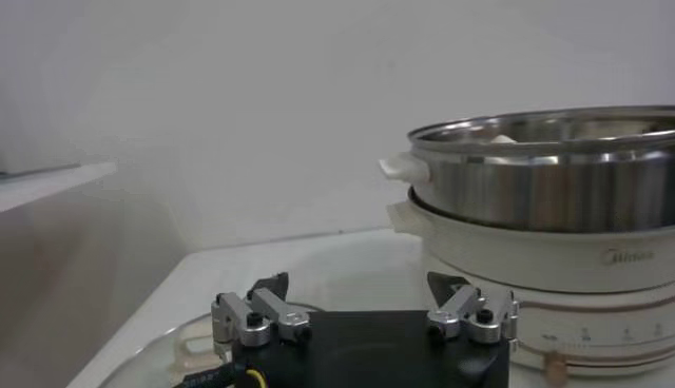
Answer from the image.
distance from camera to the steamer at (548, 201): 27 cm
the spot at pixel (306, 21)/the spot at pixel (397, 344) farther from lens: the spot at pixel (306, 21)
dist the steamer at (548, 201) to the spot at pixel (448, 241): 10 cm
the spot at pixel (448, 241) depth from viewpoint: 34 cm
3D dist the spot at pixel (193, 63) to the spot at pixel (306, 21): 22 cm
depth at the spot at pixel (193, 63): 63 cm
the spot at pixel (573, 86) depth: 67 cm
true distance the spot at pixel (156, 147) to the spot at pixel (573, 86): 82 cm
